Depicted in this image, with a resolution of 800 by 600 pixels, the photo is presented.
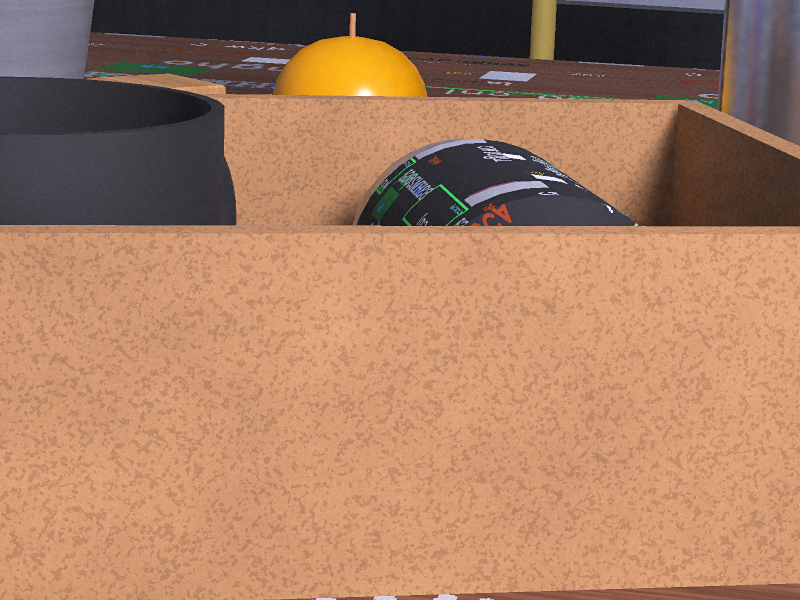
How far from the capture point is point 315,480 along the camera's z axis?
410 millimetres

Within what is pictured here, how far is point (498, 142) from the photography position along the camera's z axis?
55.1 cm

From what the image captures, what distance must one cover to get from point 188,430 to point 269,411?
16mm

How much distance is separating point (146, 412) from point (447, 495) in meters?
0.063

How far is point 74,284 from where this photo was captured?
1.288 ft

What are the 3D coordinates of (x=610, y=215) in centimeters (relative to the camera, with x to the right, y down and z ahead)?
(4.8, -1.9, 47.5)

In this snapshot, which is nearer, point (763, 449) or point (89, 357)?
point (89, 357)

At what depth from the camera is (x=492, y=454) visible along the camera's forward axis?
41.6cm

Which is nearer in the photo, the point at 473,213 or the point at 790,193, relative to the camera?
the point at 473,213

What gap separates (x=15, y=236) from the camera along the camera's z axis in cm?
38.9

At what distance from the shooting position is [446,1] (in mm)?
3587

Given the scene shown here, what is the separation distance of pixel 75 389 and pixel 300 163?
0.204 metres

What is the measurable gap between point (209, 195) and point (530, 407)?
87 millimetres

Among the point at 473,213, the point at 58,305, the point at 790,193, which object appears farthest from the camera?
the point at 790,193

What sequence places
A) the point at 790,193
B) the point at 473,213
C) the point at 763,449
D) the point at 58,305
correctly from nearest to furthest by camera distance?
the point at 58,305, the point at 763,449, the point at 473,213, the point at 790,193

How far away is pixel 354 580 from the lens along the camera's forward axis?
16.40 inches

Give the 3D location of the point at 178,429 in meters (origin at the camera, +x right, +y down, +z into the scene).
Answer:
(-0.043, 0.025, 0.403)

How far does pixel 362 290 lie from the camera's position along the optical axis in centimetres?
40.3

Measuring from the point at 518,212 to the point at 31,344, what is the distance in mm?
127

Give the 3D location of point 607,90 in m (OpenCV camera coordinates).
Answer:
(0.124, -0.125, 1.232)

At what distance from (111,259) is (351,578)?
3.22 inches

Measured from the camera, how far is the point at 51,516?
402mm
